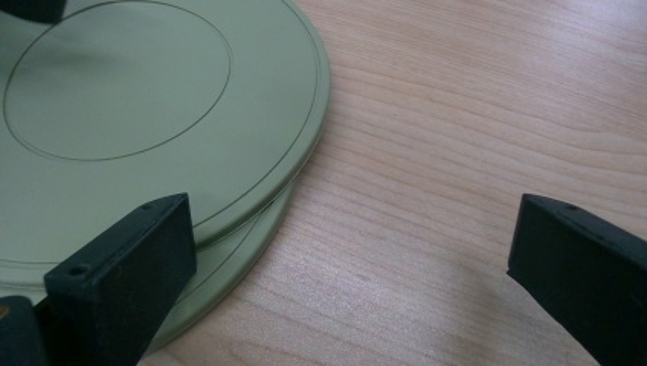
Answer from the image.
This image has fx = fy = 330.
Any top plate in view? yes
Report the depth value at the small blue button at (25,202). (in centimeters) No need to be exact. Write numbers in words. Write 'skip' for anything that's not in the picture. skip
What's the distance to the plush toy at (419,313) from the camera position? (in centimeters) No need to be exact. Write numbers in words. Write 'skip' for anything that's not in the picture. skip
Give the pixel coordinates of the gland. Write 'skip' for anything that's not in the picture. skip
